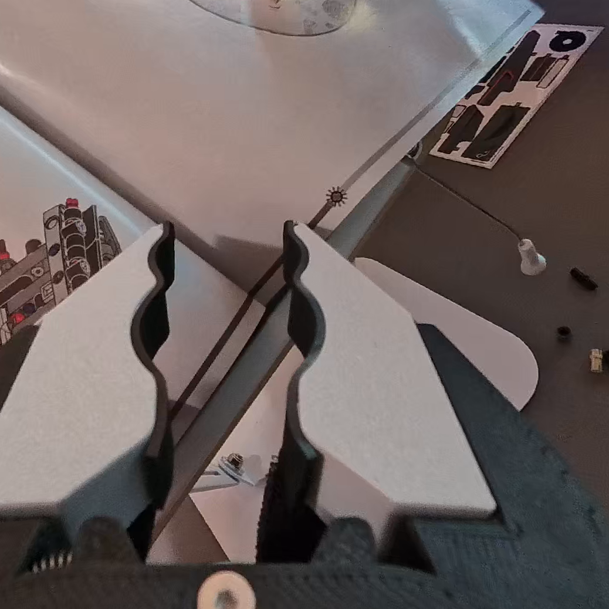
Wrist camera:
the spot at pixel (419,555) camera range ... 2.5in.
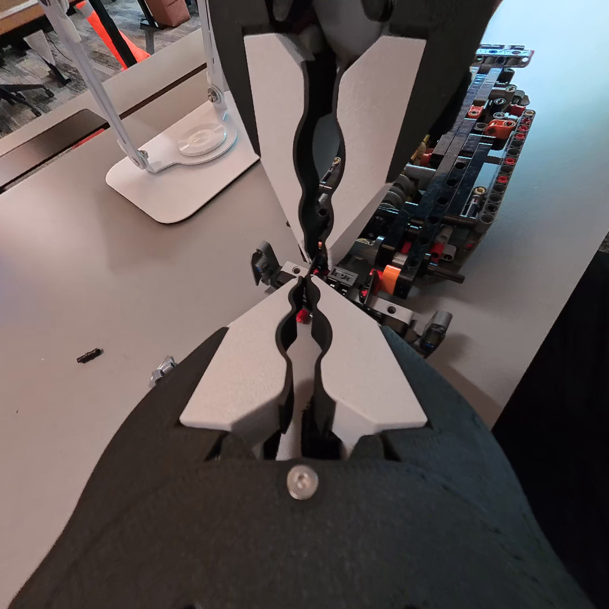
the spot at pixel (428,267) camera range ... 5.9in.
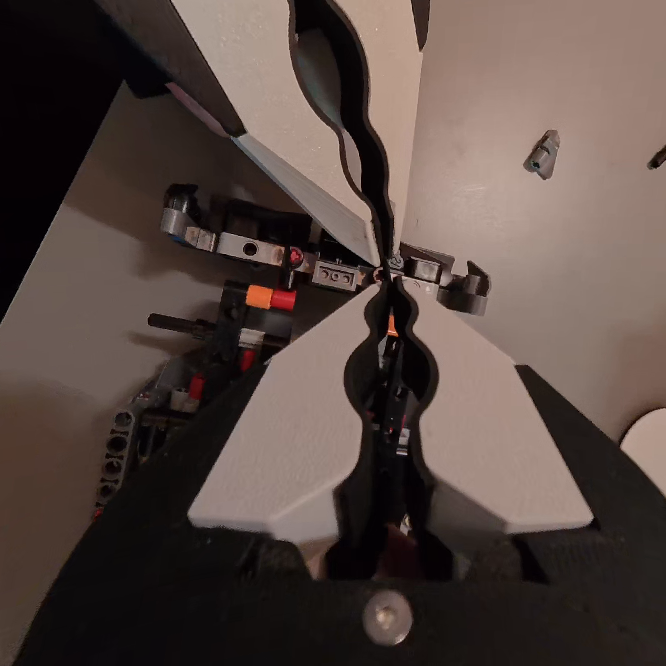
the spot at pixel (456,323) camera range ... 4.1in.
